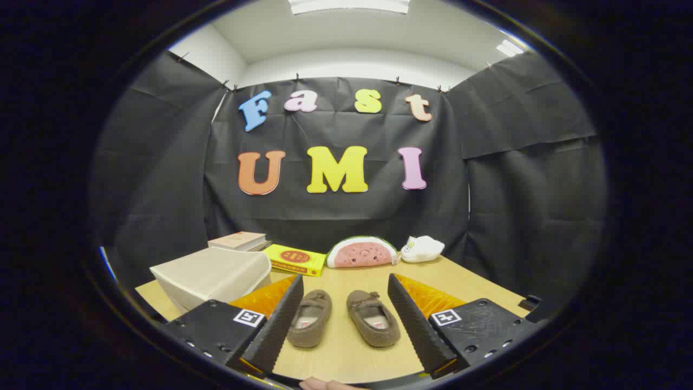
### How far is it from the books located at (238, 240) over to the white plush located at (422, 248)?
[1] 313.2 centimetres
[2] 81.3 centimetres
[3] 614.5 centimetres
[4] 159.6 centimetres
2

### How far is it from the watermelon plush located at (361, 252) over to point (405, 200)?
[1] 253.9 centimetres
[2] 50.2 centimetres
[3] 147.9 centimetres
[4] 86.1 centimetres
2

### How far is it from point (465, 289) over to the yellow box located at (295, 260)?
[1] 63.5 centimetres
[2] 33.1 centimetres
1

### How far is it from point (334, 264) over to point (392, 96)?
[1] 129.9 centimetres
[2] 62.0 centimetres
1

